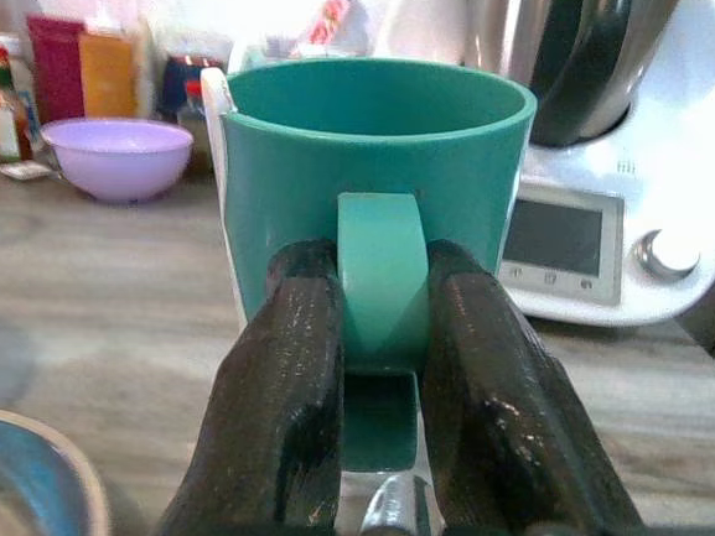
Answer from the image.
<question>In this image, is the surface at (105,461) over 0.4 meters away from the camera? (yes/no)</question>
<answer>no</answer>
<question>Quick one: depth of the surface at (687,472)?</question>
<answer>about 25.8 centimeters</answer>
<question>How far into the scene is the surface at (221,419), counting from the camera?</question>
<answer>about 5.9 centimeters</answer>
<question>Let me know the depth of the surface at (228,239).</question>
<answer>about 12.9 centimeters</answer>
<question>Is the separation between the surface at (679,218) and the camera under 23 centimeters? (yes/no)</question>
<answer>no</answer>
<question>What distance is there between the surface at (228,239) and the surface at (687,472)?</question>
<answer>about 26.2 centimeters</answer>
